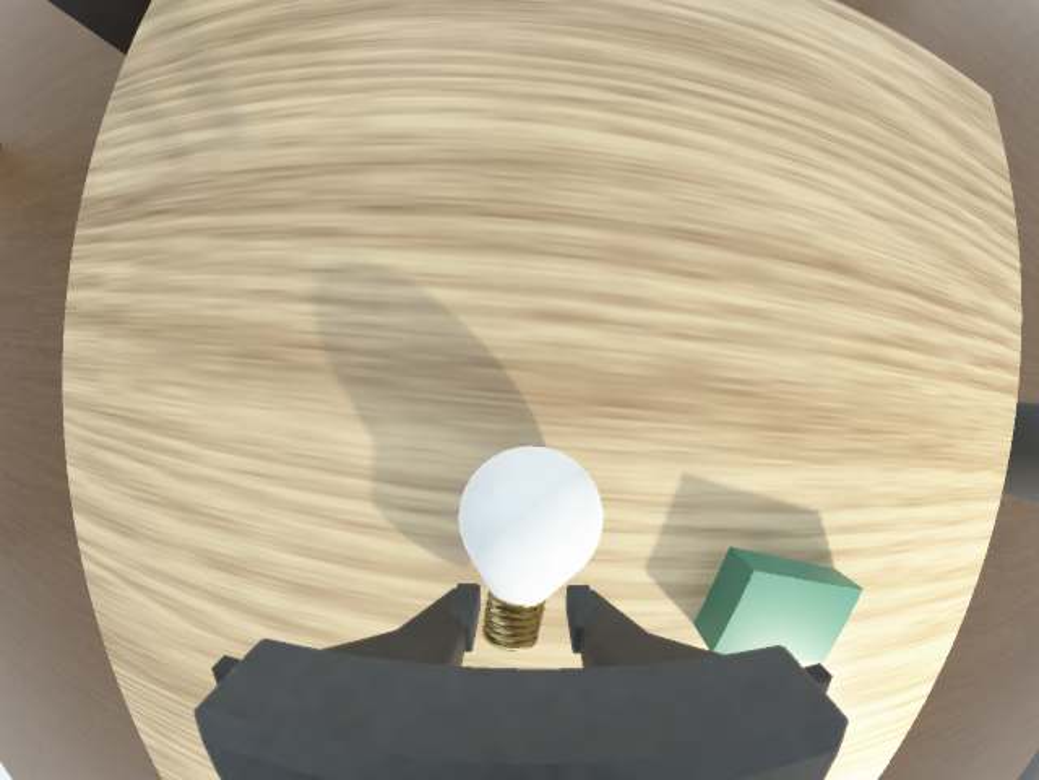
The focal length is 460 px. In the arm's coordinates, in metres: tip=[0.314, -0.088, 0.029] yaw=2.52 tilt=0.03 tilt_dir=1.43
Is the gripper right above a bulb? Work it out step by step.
Bulb: pixel (526, 537)
Where the gripper would land: (522, 549)
Offset right in the picture ≈ 0.002 m
Offset up in the picture ≈ 0.005 m
Picture right, in the arm's axes = (cos(yaw), sin(yaw)) = (cos(2.52), sin(2.52)) = (-0.813, 0.582)
Picture up, in the arm's axes = (-sin(yaw), cos(yaw)) = (-0.582, -0.813)
Move = offset right × picture right + offset up × picture up = 0.002 × (-0.813, 0.582) + 0.005 × (-0.582, -0.813) = (-0.005, -0.003) m
New position = tip + move = (0.314, -0.088) + (-0.005, -0.003) = (0.309, -0.091) m
Length of the move = √((-0.005)² + (-0.003)²) = 0.006 m
Lined up (within 0.02 m)? 0.006 < 0.02, so yes
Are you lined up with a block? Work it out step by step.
Block: pixel (775, 606)
Where the gripper would land: (522, 549)
Offset right in the picture ≈ 0.125 m
Offset up in the picture ≈ -0.053 m
Picture right, in the arm's axes = (cos(yaw), sin(yaw)) = (cos(2.52), sin(2.52)) = (-0.813, 0.582)
Picture up, in the arm's axes = (-sin(yaw), cos(yaw)) = (-0.582, -0.813)
Move = offset right × picture right + offset up × picture up = 0.125 × (-0.813, 0.582) + (-0.053) × (-0.582, -0.813) = (-0.071, 0.116) m
New position = tip + move = (0.314, -0.088) + (-0.071, 0.116) = (0.243, 0.028) m
Length of the move = √((-0.071)² + 0.116²) = 0.136 m
Lined up (within 0.02 m)? 0.136 ≥ 0.02, so no
